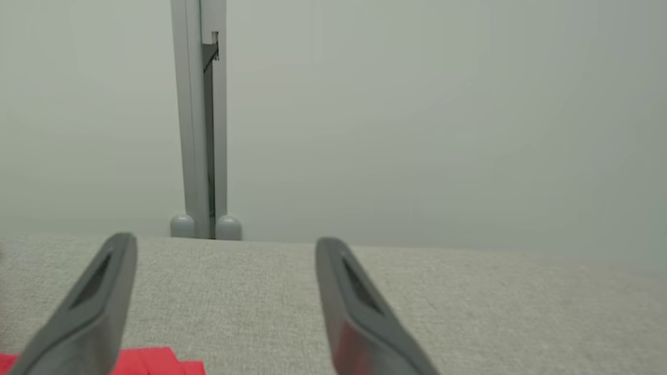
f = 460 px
- Which is further into the scene, the spot at (215, 192) or the spot at (93, 16)?
(A) the spot at (93, 16)
(B) the spot at (215, 192)
- (B)
- Which is further into the scene, the spot at (343, 37) or the spot at (582, 178)?
(A) the spot at (343, 37)
(B) the spot at (582, 178)
- (B)
- Estimate depth: the spot at (415, 52).
(A) 598 millimetres
(B) 1980 millimetres
(C) 1329 millimetres
(D) 892 millimetres
- (A)
- At what distance from the camera does the spot at (635, 73) appear?
(A) 364 millimetres
(B) 634 millimetres
- (B)
- depth from camera for the spot at (634, 50)
(A) 159 millimetres
(B) 622 millimetres
(C) 315 millimetres
- (B)
- How far do you reckon the spot at (415, 52) is from the spot at (635, 73)?
(A) 559 millimetres
(B) 1188 millimetres
(C) 263 millimetres
- (C)
- How far is it from the spot at (582, 178) over to the spot at (343, 37)?
(A) 371 millimetres
(B) 2582 millimetres
(C) 709 millimetres
(D) 1353 millimetres
- (A)
